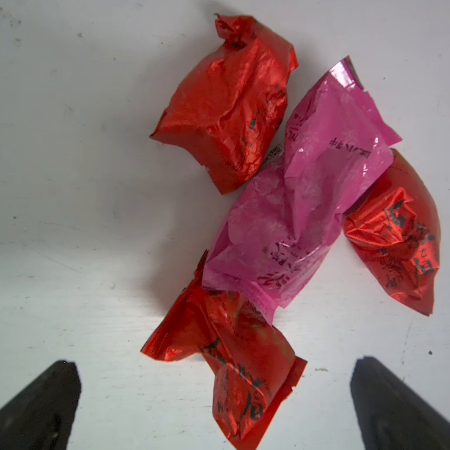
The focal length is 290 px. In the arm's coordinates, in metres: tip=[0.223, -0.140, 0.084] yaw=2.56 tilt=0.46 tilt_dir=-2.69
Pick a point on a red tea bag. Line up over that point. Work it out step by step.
Red tea bag: pixel (215, 325)
Spot straight below the gripper: (197, 314)
Gap right in the image ≈ 0.008 m
Gap up in the image ≈ -0.004 m
Image right, in the arm's axes = (cos(yaw), sin(yaw)) = (cos(2.56), sin(2.56)) = (-0.836, 0.549)
Image up, in the arm's axes = (-sin(yaw), cos(yaw)) = (-0.549, -0.836)
Move = gap right · image right + gap up · image up = 0.008 · (-0.836, 0.549) + (-0.004) · (-0.549, -0.836) = (-0.004, 0.008) m
Target = tip + move = (0.223, -0.140) + (-0.004, 0.008) = (0.219, -0.132) m
Length of the move = √((-0.004)² + 0.008²) = 0.009 m
Already lined up (within 0.02 m)? 0.009 < 0.02, so yes
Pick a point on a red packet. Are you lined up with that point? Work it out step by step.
Red packet: pixel (391, 228)
Spot straight below the gripper: (197, 314)
Gap right in the image ≈ 0.114 m
Gap up in the image ≈ 0.033 m
Image right, in the arm's axes = (cos(yaw), sin(yaw)) = (cos(2.56), sin(2.56)) = (-0.836, 0.549)
Image up, in the arm's axes = (-sin(yaw), cos(yaw)) = (-0.549, -0.836)
Move = gap right · image right + gap up · image up = 0.114 · (-0.836, 0.549) + 0.033 · (-0.549, -0.836) = (-0.113, 0.035) m
Target = tip + move = (0.223, -0.140) + (-0.113, 0.035) = (0.110, -0.105) m
Length of the move = √((-0.113)² + 0.035²) = 0.118 m
Lined up (within 0.02 m)? 0.118 ≥ 0.02, so no
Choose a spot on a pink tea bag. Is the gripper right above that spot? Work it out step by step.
Pink tea bag: pixel (278, 233)
Spot straight below the gripper: (197, 314)
Gap right in the image ≈ 0.037 m
Gap up in the image ≈ 0.035 m
Image right, in the arm's axes = (cos(yaw), sin(yaw)) = (cos(2.56), sin(2.56)) = (-0.836, 0.549)
Image up, in the arm's axes = (-sin(yaw), cos(yaw)) = (-0.549, -0.836)
Move = gap right · image right + gap up · image up = 0.037 · (-0.836, 0.549) + 0.035 · (-0.549, -0.836) = (-0.050, -0.009) m
Target = tip + move = (0.223, -0.140) + (-0.050, -0.009) = (0.173, -0.149) m
Length of the move = √((-0.050)² + (-0.009)²) = 0.051 m
Lined up (within 0.02 m)? 0.051 ≥ 0.02, so no
